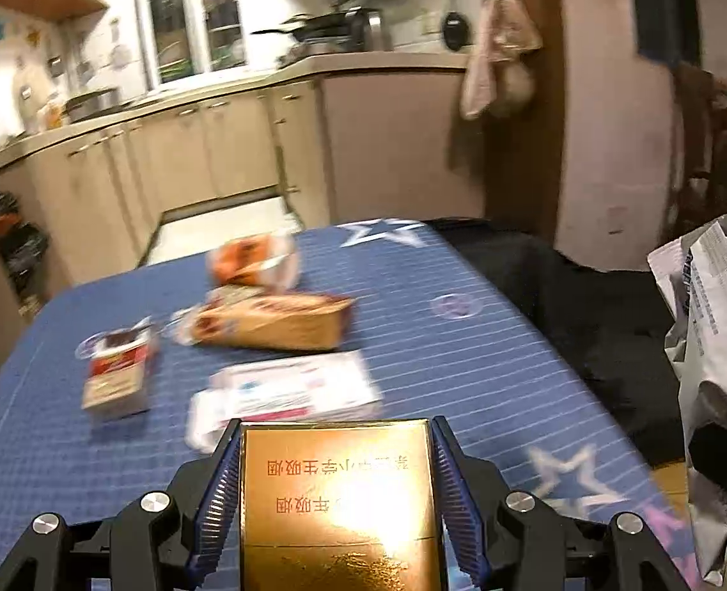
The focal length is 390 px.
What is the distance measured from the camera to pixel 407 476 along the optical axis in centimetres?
9.7

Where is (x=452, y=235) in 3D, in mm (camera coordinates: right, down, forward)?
(226, -154, 971)

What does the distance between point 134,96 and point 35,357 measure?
8.395 ft

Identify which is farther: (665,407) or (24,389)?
(665,407)

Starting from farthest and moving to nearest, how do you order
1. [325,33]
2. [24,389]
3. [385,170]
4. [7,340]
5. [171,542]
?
[325,33]
[385,170]
[7,340]
[24,389]
[171,542]

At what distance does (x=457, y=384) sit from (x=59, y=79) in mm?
2760

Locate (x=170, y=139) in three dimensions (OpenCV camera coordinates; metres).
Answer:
(-1.149, -0.968, 2.041)

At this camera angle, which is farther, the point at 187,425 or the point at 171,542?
the point at 187,425

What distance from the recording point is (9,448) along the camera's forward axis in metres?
0.22

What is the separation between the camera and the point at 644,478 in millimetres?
185

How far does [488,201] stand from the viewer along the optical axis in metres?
1.20

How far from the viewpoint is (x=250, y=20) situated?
2169 mm

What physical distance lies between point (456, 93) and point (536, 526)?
1.14 metres

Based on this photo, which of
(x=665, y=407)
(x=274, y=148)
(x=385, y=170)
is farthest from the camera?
(x=274, y=148)

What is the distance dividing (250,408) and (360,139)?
0.91 metres

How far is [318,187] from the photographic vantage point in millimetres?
1156

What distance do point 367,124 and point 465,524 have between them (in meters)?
1.04

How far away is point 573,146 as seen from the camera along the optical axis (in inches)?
34.69

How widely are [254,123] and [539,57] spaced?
181.9 centimetres

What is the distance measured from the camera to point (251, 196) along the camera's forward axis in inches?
94.47

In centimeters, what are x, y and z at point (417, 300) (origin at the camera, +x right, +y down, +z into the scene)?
(5.2, 0.4, 37.9)

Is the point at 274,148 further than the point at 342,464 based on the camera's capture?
Yes

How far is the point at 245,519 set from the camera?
0.09 m
